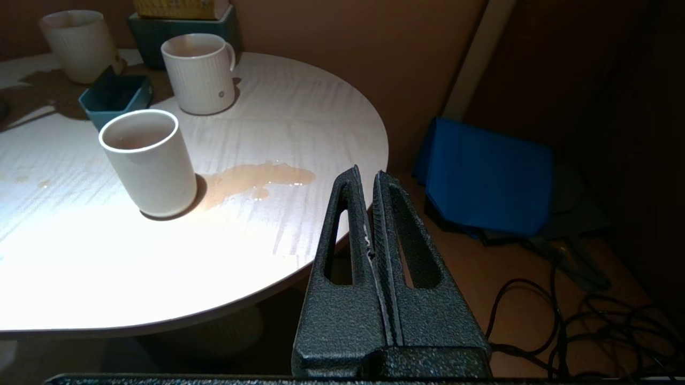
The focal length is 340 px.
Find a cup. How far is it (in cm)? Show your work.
Pixel: (141, 138)
Endpoints: (132, 112), (166, 217)
Apparent size = √((166 - 132)² + (217 - 112)²) = 110 px
True size ≈ 11.7 cm
Depth = focal length × true size / apparent size = 340 × 11.7 / 110 = 36.2 cm
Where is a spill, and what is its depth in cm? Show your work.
Pixel: (243, 178)
Endpoints: (207, 189), (313, 172)
Apparent size = √((313 - 207)² + (189 - 172)²) = 107 px
True size ≈ 13.3 cm
Depth = focal length × true size / apparent size = 340 × 13.3 / 107 = 42.3 cm
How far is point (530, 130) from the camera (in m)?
0.816
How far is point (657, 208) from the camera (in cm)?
63.5
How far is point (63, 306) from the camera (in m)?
0.304
